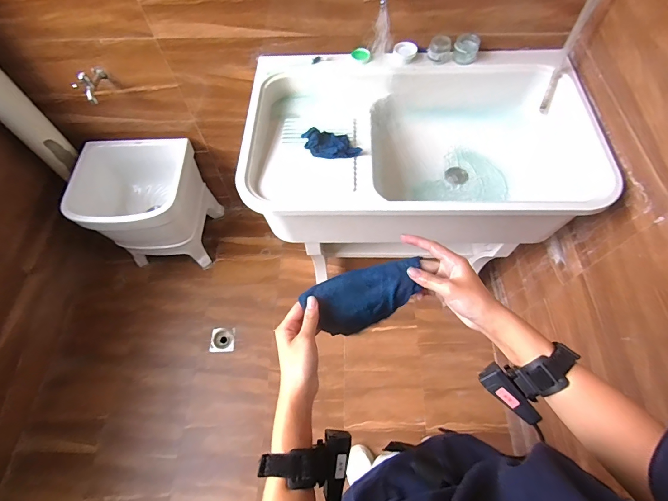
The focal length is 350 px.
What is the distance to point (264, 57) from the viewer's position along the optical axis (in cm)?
105.6

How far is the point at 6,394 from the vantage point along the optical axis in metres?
1.331

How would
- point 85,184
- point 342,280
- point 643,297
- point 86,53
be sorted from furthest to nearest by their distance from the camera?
1. point 85,184
2. point 86,53
3. point 643,297
4. point 342,280

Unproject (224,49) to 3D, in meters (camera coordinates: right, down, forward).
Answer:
(-0.341, -0.626, 1.085)

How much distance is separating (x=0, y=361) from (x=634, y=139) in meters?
2.140

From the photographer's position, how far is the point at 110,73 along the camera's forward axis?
116.6 cm

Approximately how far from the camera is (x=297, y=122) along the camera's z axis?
3.361 feet

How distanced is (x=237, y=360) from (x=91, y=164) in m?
0.934

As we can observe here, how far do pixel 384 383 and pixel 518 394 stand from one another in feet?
3.543

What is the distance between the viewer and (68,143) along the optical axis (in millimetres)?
1359

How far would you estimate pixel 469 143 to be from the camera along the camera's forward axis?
1108 mm

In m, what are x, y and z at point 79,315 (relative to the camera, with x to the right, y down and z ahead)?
(-1.154, 0.297, 1.578)

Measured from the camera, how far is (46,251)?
148.0 cm

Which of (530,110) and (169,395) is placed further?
(169,395)

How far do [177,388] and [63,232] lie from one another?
2.787ft

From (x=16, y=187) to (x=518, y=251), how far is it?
6.453 feet

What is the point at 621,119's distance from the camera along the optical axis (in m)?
0.850

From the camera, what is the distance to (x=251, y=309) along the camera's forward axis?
154.5 centimetres

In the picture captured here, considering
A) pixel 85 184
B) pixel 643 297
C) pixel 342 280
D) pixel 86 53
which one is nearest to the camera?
pixel 342 280

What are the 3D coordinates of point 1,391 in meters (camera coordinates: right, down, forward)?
(-1.256, 0.532, 1.311)

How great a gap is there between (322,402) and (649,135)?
129.2 centimetres

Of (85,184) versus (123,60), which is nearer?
(123,60)

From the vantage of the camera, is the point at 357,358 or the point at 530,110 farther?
the point at 357,358
